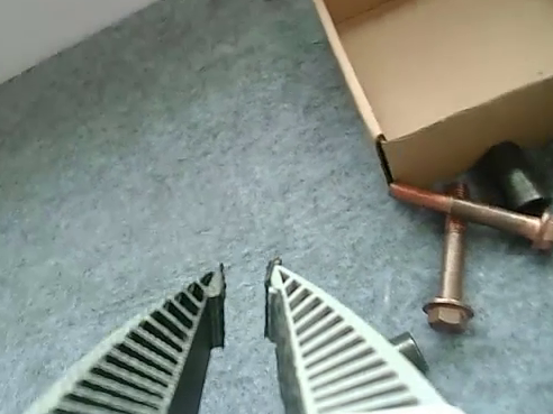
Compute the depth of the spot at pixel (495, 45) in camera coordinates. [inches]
About 11.4 in from the camera.

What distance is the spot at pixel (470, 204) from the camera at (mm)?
It's 234 mm away.

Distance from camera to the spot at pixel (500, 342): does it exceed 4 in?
yes

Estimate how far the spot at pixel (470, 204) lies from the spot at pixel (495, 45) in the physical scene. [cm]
That's roughly 11.1 cm.

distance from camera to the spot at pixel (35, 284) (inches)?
That's 13.3 in.

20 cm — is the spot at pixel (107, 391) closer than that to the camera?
yes

